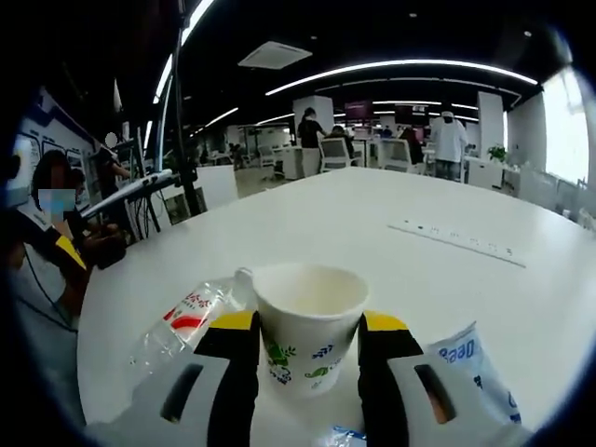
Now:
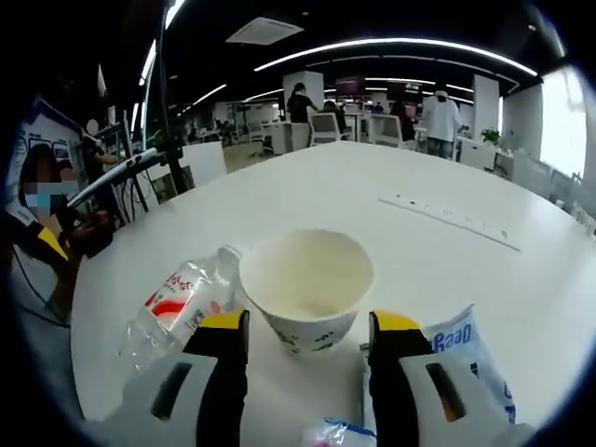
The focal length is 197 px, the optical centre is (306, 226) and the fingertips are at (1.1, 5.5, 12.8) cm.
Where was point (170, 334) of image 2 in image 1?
[187, 345]
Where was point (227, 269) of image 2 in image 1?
[242, 291]
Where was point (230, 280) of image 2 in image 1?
[245, 302]
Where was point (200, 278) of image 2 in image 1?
[218, 297]
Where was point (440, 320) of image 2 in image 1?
[444, 337]
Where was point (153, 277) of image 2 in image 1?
[169, 294]
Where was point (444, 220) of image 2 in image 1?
[451, 242]
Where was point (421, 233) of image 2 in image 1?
[428, 256]
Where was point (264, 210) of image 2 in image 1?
[276, 236]
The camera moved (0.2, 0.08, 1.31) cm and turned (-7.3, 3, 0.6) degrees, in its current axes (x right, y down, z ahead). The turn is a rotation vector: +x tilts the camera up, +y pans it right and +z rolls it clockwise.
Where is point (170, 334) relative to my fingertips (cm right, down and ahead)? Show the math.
Same point in image 1: (187, 345)
Lens distortion: too large to triangulate
Depth ≈ 9.3 cm
Right of the camera ≈ -9.0 cm
Down from the camera ≈ 7.1 cm
From the fingertips = (right, down, depth) − fingertips = (-9.0, 7.1, 9.3) − (1.1, 5.5, 12.8) = (-10.1, 1.6, -3.5) cm
Between the fingers? no
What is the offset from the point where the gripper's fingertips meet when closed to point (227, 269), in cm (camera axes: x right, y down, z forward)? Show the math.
Same point in image 1: (242, 291)
Lens distortion: small
Corrected for the turn = (242, 291) rotated by (7.3, -3, -0.6) degrees = (233, 266)
Disparity in x = 233 − 227 = 6 px, too small to triangulate
Depth ≈ 16.4 cm
Right of the camera ≈ -7.1 cm
Down from the camera ≈ 3.8 cm
From the fingertips = (right, down, depth) − fingertips = (-7.1, 3.8, 16.4) − (1.1, 5.5, 12.8) = (-8.2, -1.7, 3.6) cm
Between the fingers? no
